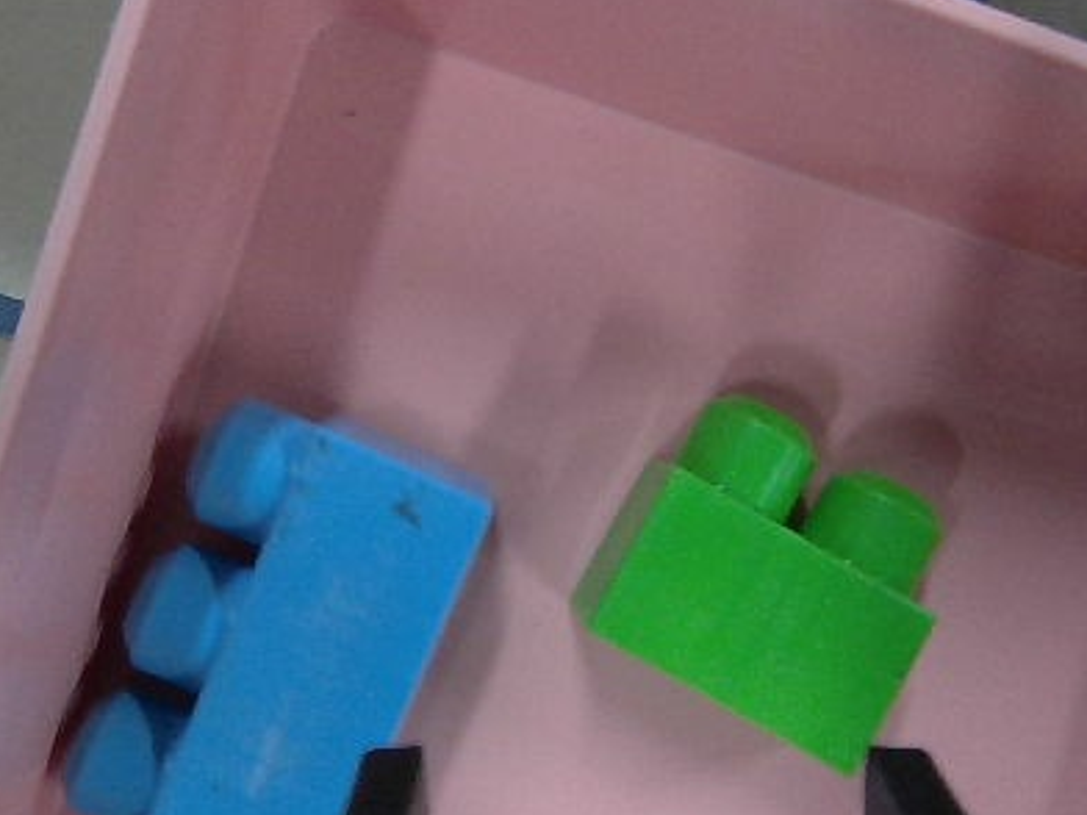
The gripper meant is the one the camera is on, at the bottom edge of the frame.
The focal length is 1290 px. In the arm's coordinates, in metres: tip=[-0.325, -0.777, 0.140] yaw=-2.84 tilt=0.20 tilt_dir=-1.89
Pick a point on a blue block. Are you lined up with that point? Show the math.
Blue block: at (306, 650)
Going straight down, the gripper lands at: (552, 625)
Gap right in the image ≈ -0.053 m
Gap up in the image ≈ 0.002 m
Image right, in the arm's axes = (cos(yaw), sin(yaw)) = (cos(-2.84), sin(-2.84)) = (-0.955, -0.297)
Image up, in the arm's axes = (-sin(yaw), cos(yaw)) = (0.297, -0.955)
Move = gap right × image right + gap up × image up = -0.053 × (-0.955, -0.297) + 0.002 × (0.297, -0.955) = (0.051, 0.014) m
Goal = tip + move = (-0.325, -0.777) + (0.051, 0.014) = (-0.274, -0.763) m
Length of the move = √(0.051² + 0.014²) = 0.053 m
Lined up (within 0.02 m)? 0.053 ≥ 0.02, so no
